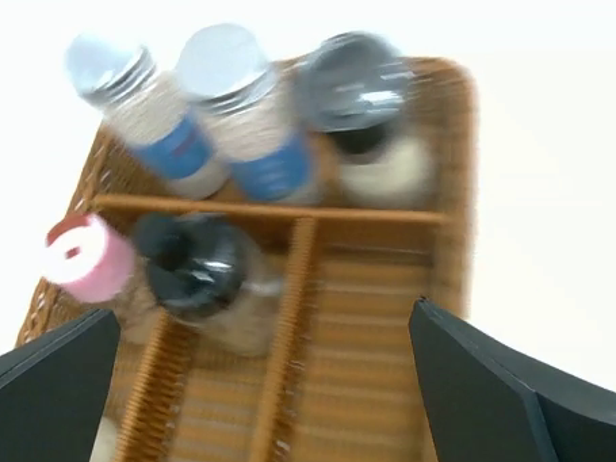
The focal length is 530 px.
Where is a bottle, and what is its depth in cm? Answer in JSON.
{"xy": [210, 277], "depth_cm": 27.9}
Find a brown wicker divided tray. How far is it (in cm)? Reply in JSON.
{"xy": [287, 459], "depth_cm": 33.2}
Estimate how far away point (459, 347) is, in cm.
10.8
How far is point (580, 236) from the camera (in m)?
0.350
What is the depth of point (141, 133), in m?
0.349
